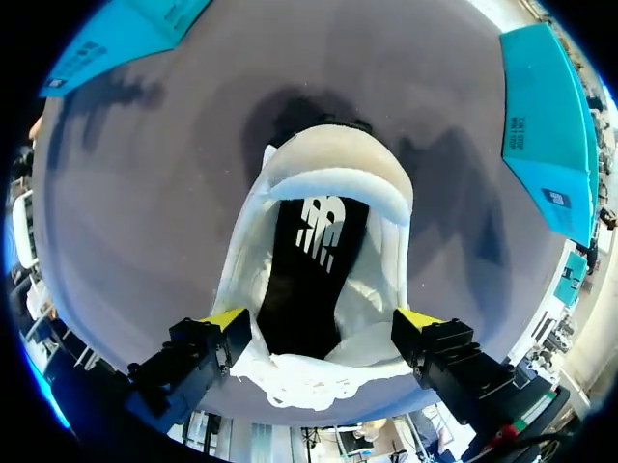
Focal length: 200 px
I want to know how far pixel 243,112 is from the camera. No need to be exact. Measured from the camera, pixel 243,112 is 135 millimeters away.
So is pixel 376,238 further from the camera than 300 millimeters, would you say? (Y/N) N.
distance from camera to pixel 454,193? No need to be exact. Relative to the camera, pixel 454,193 sits at a depth of 184 millimeters.
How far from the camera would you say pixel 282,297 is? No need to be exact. Relative to the camera, pixel 282,297 sits at a depth of 150 millimeters.
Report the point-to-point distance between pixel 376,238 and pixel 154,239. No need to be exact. The estimated distance from pixel 154,239 to pixel 376,238 is 208 millimeters.
